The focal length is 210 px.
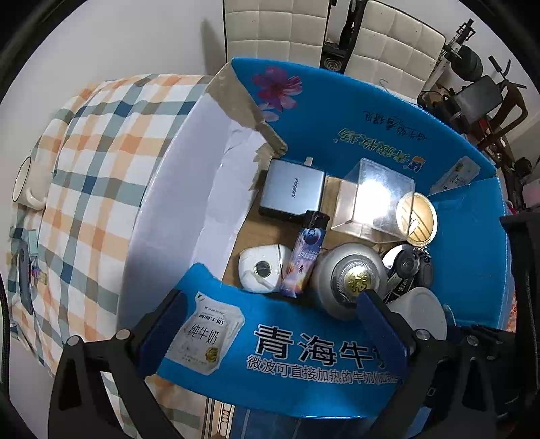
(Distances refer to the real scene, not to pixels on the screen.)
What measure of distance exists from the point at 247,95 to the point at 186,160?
0.091 meters

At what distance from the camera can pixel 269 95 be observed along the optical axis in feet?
0.540

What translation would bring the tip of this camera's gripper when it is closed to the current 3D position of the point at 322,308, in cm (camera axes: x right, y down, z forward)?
(4.2, 3.1, 2.9)

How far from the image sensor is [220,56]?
804mm

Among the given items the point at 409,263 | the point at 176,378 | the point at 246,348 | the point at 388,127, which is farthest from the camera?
the point at 409,263

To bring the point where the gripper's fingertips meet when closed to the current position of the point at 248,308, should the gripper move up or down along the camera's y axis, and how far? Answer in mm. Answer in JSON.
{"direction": "down", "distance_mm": 38}

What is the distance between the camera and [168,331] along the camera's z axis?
0.081 metres

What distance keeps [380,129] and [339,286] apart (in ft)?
0.501

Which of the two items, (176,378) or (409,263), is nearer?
(176,378)

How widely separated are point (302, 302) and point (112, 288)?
234mm

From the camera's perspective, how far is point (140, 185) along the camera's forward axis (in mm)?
226

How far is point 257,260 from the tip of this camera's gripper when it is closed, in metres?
0.057

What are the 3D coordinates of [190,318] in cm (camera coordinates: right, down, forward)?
(-6.6, 7.2, 14.6)

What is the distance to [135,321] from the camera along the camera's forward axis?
0.111 metres

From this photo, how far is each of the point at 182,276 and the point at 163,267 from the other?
0.107ft

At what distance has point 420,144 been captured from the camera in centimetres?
16.0

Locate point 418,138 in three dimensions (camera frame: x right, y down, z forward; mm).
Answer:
(149, -92, 155)

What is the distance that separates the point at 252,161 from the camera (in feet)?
0.680

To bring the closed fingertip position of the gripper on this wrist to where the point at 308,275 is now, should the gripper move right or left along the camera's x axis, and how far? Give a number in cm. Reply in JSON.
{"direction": "right", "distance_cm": 3.3}

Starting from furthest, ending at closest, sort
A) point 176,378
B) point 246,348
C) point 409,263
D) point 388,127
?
1. point 409,263
2. point 388,127
3. point 246,348
4. point 176,378

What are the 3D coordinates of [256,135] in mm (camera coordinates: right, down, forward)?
(-16, -99, 201)

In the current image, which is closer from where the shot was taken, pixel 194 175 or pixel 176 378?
pixel 176 378

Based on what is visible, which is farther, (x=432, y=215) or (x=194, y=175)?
(x=432, y=215)

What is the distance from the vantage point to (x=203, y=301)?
170 mm

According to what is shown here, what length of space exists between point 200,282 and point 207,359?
0.081 metres

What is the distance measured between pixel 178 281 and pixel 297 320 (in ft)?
0.372

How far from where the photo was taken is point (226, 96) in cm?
15.1
